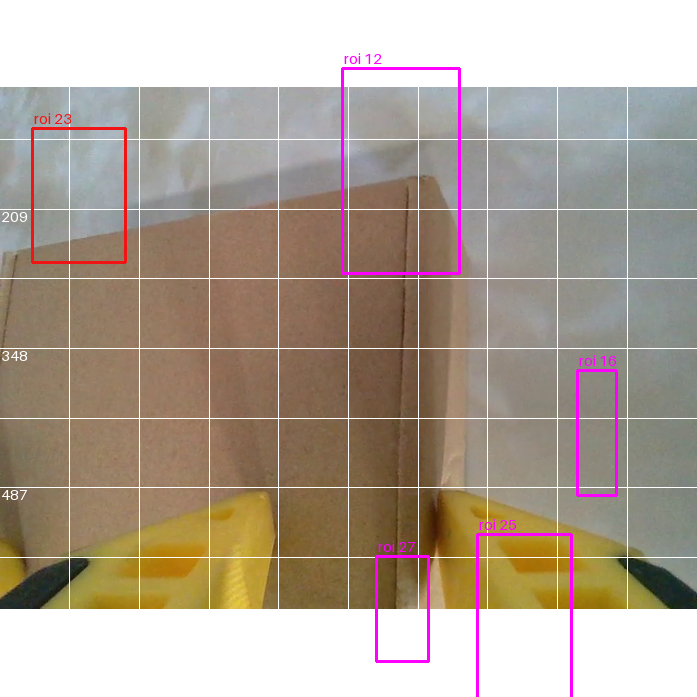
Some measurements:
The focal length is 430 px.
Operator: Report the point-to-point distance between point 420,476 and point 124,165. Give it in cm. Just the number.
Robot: 21
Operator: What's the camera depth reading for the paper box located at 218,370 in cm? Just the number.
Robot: 10
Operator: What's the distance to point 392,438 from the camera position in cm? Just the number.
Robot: 9
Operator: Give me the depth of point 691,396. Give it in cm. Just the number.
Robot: 11
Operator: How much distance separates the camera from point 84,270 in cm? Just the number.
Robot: 13
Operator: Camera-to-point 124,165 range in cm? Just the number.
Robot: 21
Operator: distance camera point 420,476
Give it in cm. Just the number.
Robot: 8
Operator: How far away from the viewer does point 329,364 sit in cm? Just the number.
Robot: 9
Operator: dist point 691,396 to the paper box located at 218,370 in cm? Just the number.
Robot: 12
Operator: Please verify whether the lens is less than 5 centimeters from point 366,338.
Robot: no
